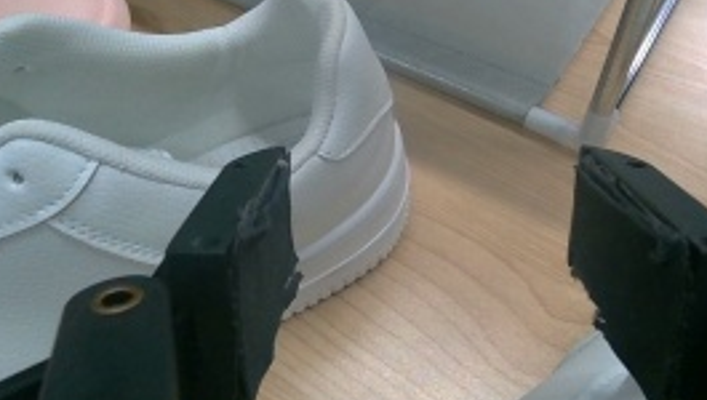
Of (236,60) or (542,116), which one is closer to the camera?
(236,60)

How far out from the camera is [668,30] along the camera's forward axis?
29.9 cm

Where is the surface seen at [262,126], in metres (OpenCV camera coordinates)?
(-0.037, -0.031, 0.240)

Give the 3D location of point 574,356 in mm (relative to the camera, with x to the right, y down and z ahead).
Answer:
(57, 40, 150)

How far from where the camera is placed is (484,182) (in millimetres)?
251

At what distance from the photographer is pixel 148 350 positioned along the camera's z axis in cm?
6.0

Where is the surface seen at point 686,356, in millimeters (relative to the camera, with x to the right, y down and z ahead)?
(41, 19, 71)

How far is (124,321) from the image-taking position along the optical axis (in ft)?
0.211

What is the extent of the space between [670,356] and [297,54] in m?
0.160

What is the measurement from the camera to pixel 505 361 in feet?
0.677

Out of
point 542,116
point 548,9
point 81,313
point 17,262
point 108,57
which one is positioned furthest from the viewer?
point 548,9

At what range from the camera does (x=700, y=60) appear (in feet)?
0.932

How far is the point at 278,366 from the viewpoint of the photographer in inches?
8.38

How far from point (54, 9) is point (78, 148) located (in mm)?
199

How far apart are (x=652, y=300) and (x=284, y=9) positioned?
0.500ft

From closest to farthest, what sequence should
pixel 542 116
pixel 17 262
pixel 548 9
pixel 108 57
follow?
pixel 17 262, pixel 108 57, pixel 542 116, pixel 548 9

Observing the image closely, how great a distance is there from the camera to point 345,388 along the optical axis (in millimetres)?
206

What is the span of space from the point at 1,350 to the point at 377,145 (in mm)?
121

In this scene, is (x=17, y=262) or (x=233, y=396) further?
(x=17, y=262)

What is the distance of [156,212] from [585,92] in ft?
0.694

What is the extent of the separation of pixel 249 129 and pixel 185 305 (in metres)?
0.176

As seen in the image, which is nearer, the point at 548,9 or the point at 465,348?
the point at 465,348

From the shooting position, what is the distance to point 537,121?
0.256 meters
